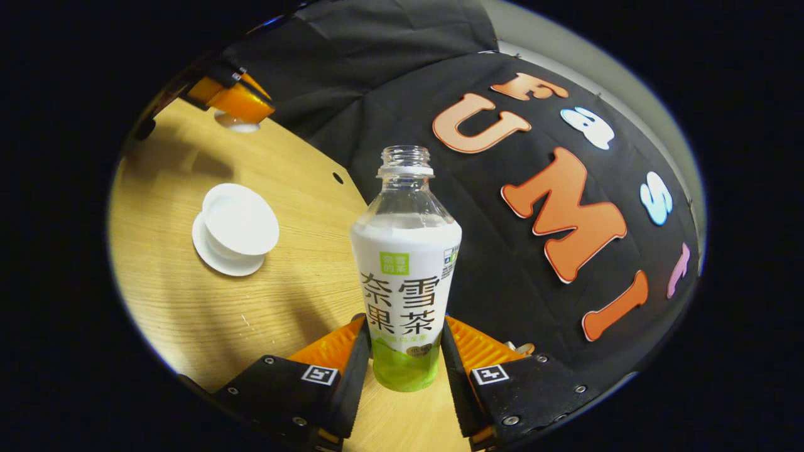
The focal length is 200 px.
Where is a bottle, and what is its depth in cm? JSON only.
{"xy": [406, 231], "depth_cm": 8.4}
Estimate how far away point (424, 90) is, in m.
0.551
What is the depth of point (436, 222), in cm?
8.8
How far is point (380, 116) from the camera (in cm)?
60.5
